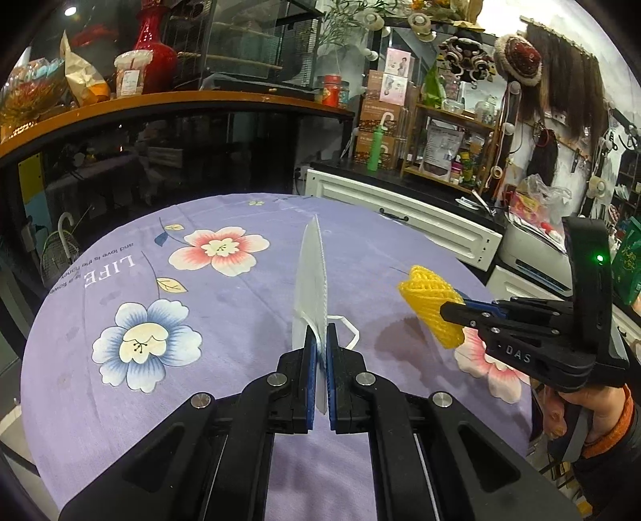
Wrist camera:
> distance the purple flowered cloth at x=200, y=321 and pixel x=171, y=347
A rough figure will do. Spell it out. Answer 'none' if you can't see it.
Two inches.
